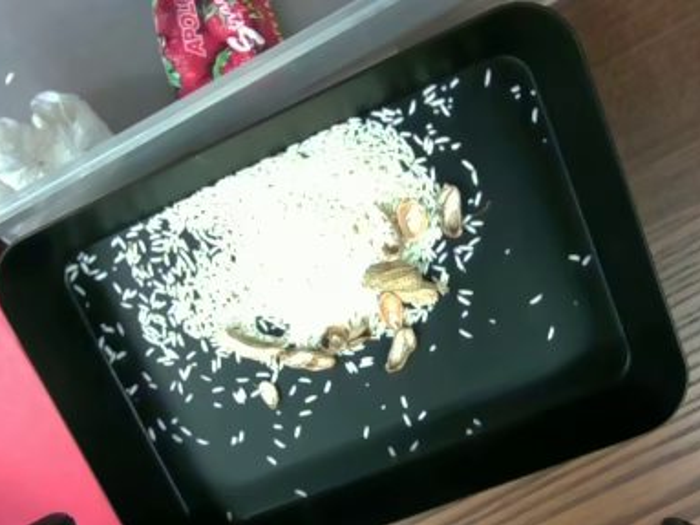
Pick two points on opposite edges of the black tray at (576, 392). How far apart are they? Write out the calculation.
Real size ≈ 27.3 cm
Edges: (82, 448), (627, 194)
Apparent size = sqrt((627 - 82)^2 + (448 - 194)^2) = 601 px
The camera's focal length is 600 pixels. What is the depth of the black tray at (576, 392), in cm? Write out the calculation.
Depth = focal length * real size / apparent size = 600 * 27.3 / 601 = 27.3 cm
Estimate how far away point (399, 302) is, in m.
0.29
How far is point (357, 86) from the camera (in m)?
0.26
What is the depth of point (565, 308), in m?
0.29
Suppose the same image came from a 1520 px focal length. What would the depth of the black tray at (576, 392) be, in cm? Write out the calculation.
Depth = focal length * real size / apparent size = 1520 * 27.3 / 601 = 69.0 cm
